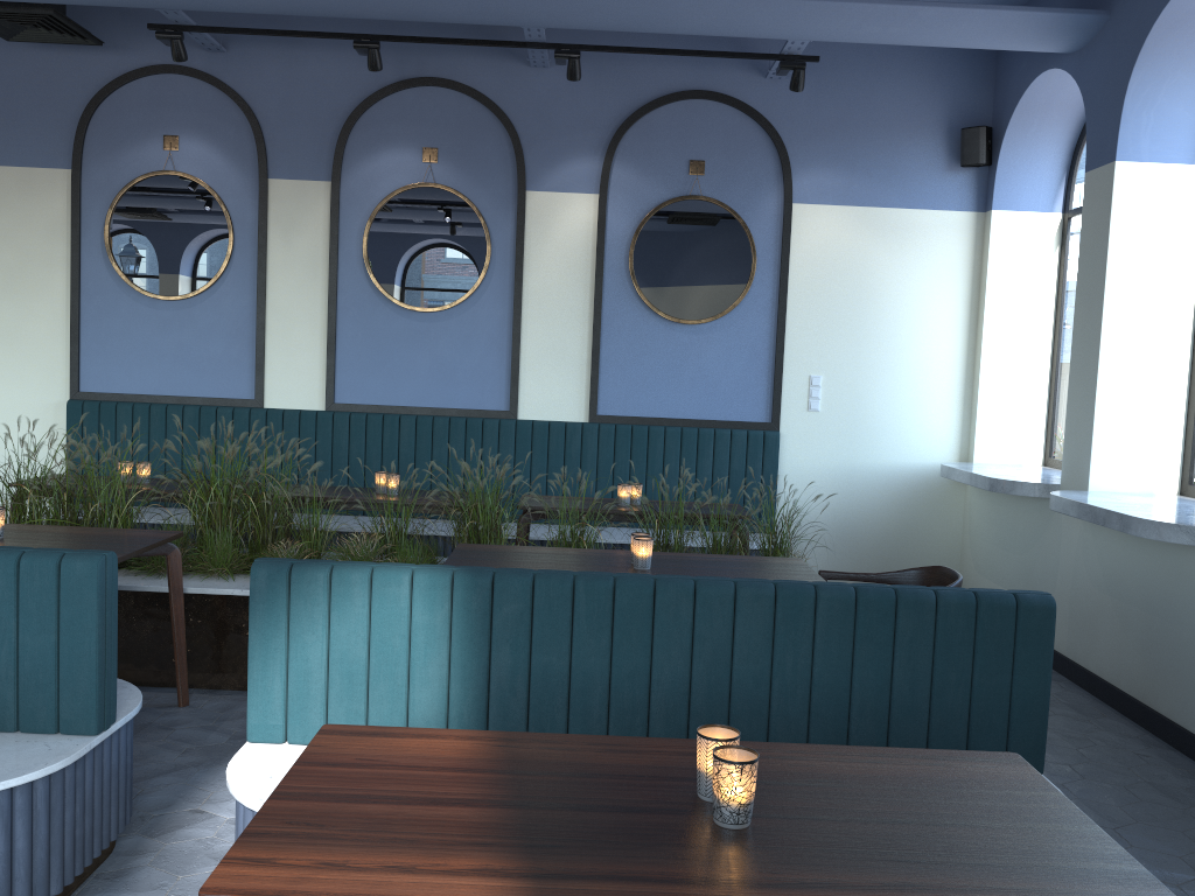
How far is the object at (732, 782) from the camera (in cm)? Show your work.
Opposite edges: (735, 746), (729, 828)
Real size ≈ 14.1 cm
Size in the image = √((735 − 729)² + (828 − 746)²) = 82 px
Focal length ≈ 1030 px
Distance from the camera = focal length × real size ÷ size in the image = 1030 × 14.1 ÷ 82 = 177.1 cm
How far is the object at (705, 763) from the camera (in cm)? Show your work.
Opposite edges: (711, 724), (711, 802)
Real size ≈ 14.1 cm
Size in the image = 802 − 724 = 78 px
Distance from the camera = focal length × real size ÷ size in the image = 1030 × 14.1 ÷ 78 = 186.2 cm
